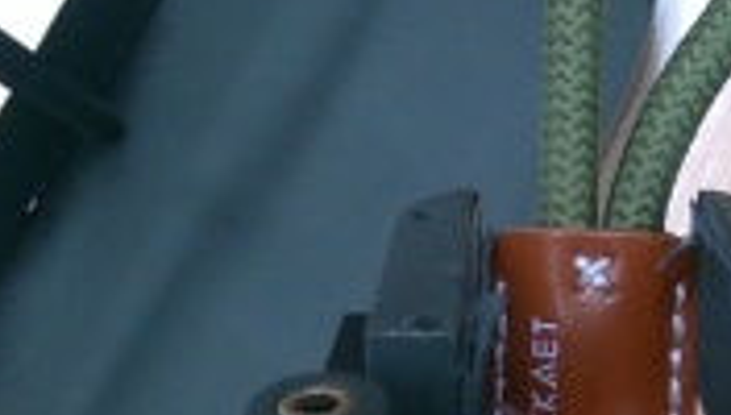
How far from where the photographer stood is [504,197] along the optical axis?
260 millimetres

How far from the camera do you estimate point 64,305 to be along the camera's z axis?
28.8 centimetres

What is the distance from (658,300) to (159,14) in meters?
0.244

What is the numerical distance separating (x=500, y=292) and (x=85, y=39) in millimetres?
224

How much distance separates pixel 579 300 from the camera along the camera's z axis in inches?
3.49

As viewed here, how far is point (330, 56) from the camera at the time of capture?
0.286 metres

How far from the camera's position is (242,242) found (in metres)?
0.278

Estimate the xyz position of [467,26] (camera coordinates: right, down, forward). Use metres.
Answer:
(0.032, -0.054, 0.277)

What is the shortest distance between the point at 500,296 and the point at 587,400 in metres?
0.014

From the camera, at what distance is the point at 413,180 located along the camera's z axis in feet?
0.881

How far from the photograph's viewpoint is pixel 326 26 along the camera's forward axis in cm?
28.9

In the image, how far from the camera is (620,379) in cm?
8.7

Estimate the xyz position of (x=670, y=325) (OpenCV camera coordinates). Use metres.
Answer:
(0.032, 0.012, 0.091)

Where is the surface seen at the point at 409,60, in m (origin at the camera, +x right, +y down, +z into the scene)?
(0.015, -0.044, 0.279)

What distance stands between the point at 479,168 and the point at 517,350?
176mm

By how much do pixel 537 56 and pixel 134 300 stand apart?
0.459 feet

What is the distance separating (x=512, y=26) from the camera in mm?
273
